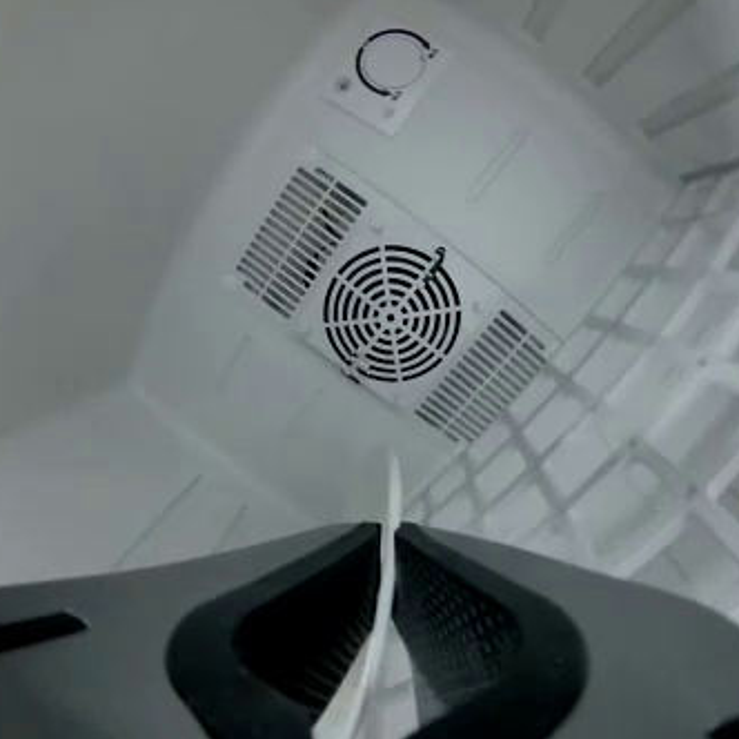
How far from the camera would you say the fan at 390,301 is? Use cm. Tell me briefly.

19.9 cm from the camera.

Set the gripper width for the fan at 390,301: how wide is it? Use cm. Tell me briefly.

Around 8.4 cm, I'd say.

